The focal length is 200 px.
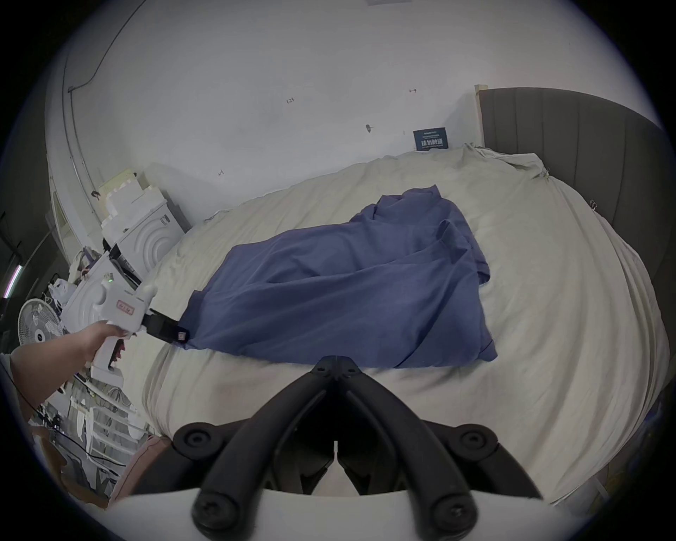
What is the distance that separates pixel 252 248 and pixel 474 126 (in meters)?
1.183

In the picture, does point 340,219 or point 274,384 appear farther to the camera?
point 340,219

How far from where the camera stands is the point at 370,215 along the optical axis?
40.4cm

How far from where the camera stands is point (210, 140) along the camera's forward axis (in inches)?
36.87

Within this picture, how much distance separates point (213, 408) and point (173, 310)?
39.7cm

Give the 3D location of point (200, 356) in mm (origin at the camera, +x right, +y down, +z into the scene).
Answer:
(-263, 164, 300)

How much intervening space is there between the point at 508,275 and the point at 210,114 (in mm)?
1538

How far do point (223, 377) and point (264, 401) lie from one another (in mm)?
96

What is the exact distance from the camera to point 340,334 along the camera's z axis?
0.247 meters

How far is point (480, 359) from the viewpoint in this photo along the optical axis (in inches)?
6.74

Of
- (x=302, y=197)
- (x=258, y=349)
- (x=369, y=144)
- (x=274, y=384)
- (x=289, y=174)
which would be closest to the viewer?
(x=274, y=384)

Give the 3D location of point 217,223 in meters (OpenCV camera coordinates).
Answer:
(-0.691, -0.270, 0.987)

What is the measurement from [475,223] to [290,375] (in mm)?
401

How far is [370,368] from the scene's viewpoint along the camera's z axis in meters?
0.215

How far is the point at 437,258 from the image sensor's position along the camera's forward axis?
0.896ft

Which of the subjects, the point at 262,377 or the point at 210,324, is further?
the point at 210,324

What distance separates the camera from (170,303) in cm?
49.5

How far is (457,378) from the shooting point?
169mm

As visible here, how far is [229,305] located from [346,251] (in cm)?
26.2

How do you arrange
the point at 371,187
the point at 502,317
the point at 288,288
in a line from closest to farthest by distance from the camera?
1. the point at 502,317
2. the point at 288,288
3. the point at 371,187

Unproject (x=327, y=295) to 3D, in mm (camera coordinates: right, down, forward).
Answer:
(-17, 37, 305)

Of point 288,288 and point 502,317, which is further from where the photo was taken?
point 288,288

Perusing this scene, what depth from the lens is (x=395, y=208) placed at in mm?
390
